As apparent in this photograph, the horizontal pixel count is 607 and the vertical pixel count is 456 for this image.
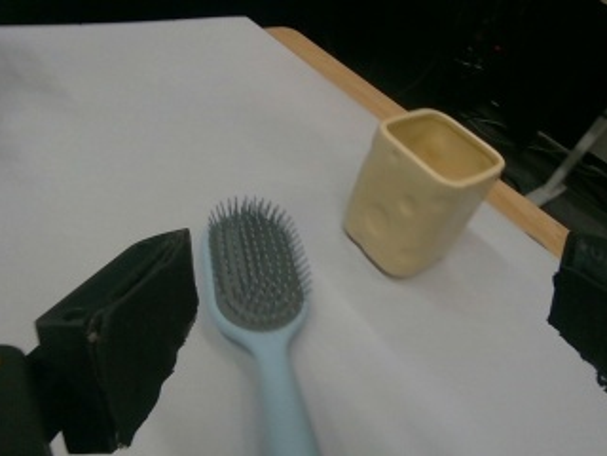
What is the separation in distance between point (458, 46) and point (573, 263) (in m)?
1.93

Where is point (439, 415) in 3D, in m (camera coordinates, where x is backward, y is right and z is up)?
(-0.272, 0.092, -0.126)

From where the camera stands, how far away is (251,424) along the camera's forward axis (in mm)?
247

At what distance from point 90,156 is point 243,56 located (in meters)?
0.28

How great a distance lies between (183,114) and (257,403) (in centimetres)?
31.6

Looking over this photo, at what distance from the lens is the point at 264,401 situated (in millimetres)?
247

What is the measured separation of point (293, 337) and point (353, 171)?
0.21m

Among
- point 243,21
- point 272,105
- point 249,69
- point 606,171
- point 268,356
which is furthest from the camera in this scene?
point 606,171

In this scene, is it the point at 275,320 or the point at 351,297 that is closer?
the point at 275,320

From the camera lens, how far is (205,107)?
469mm

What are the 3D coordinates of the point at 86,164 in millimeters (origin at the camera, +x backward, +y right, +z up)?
(-369, -187, 55)

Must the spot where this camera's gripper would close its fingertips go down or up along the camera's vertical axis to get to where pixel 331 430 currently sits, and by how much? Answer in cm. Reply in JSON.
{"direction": "down", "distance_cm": 11.8}

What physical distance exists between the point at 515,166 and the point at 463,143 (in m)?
1.68

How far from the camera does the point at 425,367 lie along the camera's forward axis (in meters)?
0.29

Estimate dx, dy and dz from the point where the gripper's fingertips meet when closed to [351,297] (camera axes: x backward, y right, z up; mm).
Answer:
(-215, 22, -49)

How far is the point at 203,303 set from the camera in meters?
0.30

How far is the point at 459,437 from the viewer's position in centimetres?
26.3

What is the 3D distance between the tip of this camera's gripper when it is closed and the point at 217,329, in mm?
200

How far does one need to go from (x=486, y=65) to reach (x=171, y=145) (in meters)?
1.88

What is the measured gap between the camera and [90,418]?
2.54 inches

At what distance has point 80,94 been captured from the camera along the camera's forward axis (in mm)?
437

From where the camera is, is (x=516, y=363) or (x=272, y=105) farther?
(x=272, y=105)

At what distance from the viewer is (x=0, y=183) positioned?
0.34 meters

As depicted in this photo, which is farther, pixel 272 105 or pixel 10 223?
pixel 272 105

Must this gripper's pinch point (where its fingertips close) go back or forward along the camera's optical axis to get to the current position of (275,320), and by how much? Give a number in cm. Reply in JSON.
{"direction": "forward", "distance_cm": 16.2}

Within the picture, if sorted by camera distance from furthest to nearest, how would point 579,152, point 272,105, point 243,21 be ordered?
point 579,152, point 243,21, point 272,105

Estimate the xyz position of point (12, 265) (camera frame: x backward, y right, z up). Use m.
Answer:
(-0.289, -0.195, -0.025)
